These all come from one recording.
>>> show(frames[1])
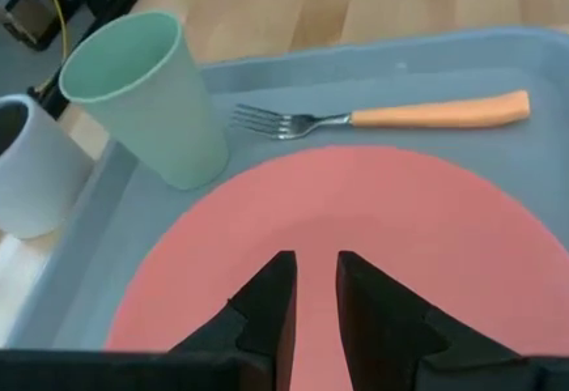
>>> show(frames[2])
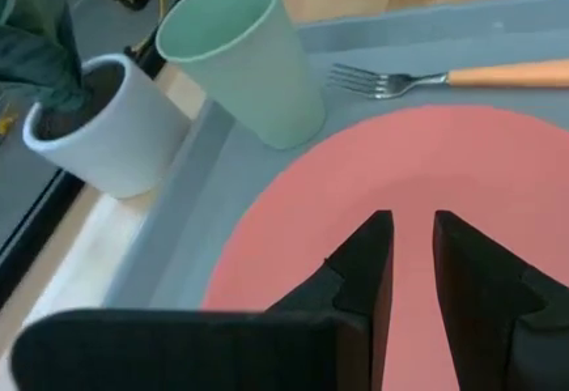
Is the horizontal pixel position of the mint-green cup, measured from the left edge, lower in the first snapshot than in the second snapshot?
yes
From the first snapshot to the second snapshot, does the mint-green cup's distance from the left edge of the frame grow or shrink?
grow
